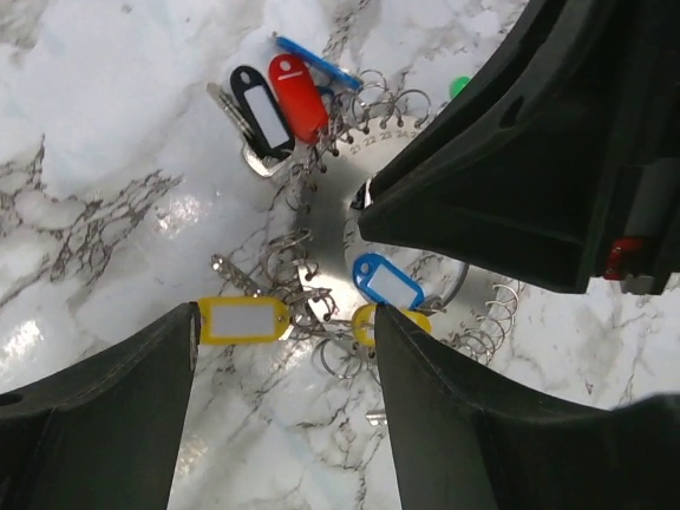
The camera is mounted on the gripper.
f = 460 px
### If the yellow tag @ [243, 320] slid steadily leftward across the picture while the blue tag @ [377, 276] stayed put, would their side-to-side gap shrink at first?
No.

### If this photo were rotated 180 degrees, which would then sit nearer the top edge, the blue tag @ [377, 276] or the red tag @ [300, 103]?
The blue tag.

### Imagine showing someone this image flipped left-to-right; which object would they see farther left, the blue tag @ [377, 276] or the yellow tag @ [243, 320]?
The blue tag.

